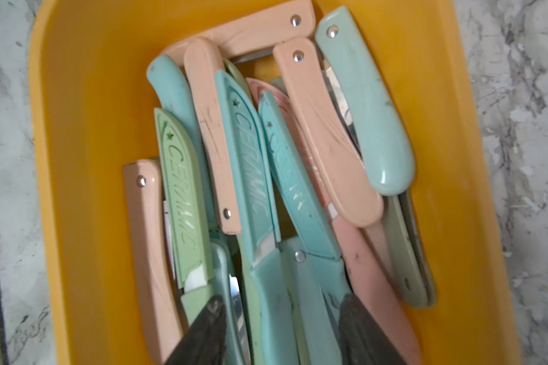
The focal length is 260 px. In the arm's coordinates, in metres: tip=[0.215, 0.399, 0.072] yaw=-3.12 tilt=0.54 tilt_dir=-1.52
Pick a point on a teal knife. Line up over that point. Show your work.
Teal knife: pixel (269, 294)
Spot straight below the gripper: (278, 278)
Offset right in the picture ≈ -0.004 m
Offset up in the picture ≈ -0.007 m
Picture right, in the arm's axes = (cos(yaw), sin(yaw)) = (cos(-3.12), sin(-3.12)) = (-1.000, -0.022)
Picture up, in the arm's axes = (-sin(yaw), cos(yaw)) = (0.022, -1.000)
Move = offset right × picture right + offset up × picture up = -0.004 × (-1.000, -0.022) + (-0.007) × (0.022, -1.000) = (0.004, 0.007) m
Goal = tip + move = (0.215, 0.399) + (0.004, 0.007) = (0.219, 0.406) m
Length of the move = √(0.004² + 0.007²) = 0.008 m
Lined up before the move (within 0.02 m)? 0.008 < 0.02, so yes
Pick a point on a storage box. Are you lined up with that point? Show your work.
Storage box: pixel (85, 97)
Spot straight below the gripper: (278, 278)
Offset right in the picture ≈ -0.089 m
Offset up in the picture ≈ 0.081 m
Picture right, in the arm's axes = (cos(yaw), sin(yaw)) = (cos(-3.12), sin(-3.12)) = (-1.000, -0.022)
Picture up, in the arm's axes = (-sin(yaw), cos(yaw)) = (0.022, -1.000)
Move = offset right × picture right + offset up × picture up = -0.089 × (-1.000, -0.022) + 0.081 × (0.022, -1.000) = (0.091, -0.079) m
Goal = tip + move = (0.215, 0.399) + (0.091, -0.079) = (0.306, 0.320) m
Length of the move = √(0.091² + (-0.079)²) = 0.121 m
Lined up (within 0.02 m)? 0.121 ≥ 0.02, so no
